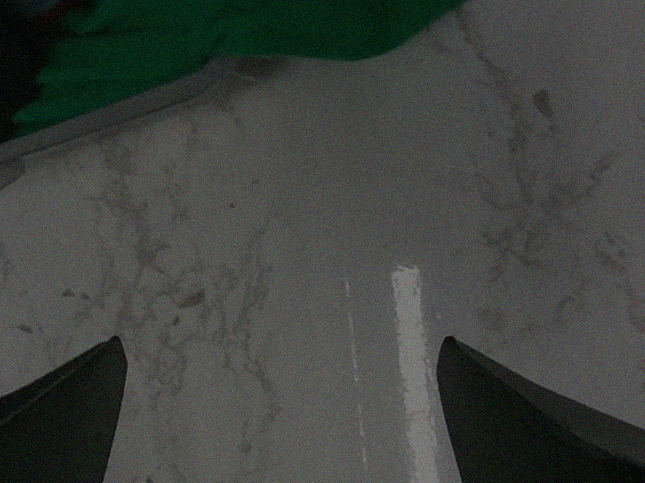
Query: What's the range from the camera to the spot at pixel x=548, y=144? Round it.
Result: Approximately 27 cm
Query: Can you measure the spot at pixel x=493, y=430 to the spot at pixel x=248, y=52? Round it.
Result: Approximately 18 cm
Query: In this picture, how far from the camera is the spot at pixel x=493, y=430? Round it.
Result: Approximately 11 cm
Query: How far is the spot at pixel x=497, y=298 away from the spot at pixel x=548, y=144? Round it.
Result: Approximately 8 cm
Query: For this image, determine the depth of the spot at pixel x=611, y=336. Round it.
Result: Approximately 26 cm
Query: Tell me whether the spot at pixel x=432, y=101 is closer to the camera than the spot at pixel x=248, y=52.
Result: No
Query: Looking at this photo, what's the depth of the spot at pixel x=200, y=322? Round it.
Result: Approximately 37 cm
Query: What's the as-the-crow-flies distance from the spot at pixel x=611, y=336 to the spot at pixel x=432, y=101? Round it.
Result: Approximately 14 cm
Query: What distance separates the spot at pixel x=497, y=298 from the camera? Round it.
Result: Approximately 28 cm
